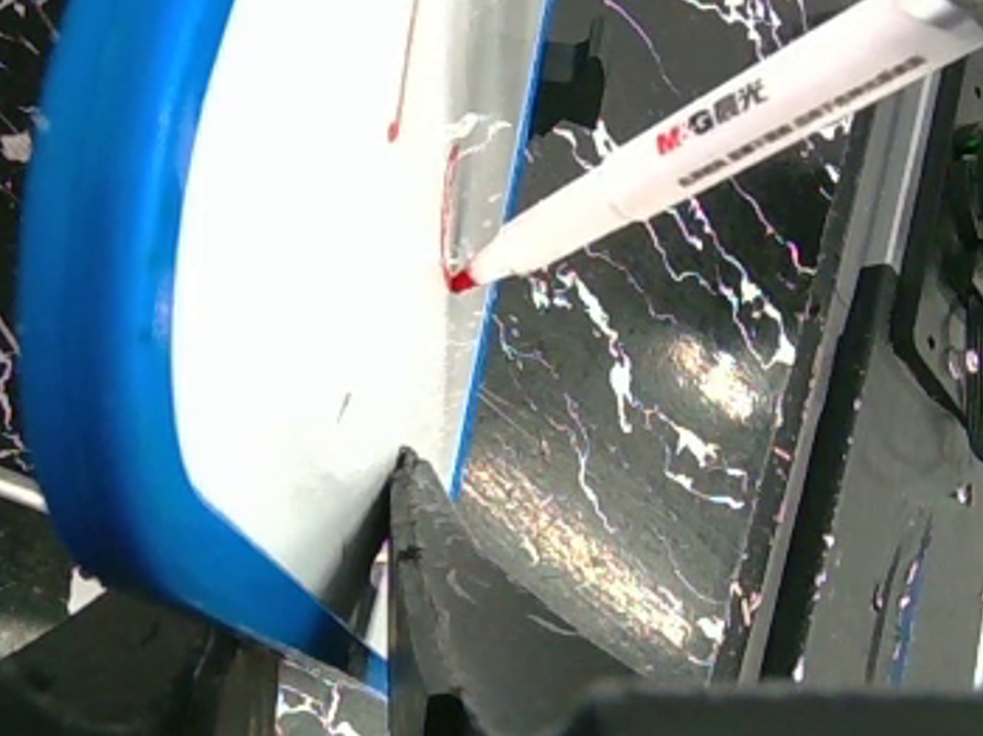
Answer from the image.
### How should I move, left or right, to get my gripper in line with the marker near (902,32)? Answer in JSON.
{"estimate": "right"}

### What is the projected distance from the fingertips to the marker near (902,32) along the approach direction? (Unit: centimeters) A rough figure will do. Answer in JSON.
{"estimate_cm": 2}

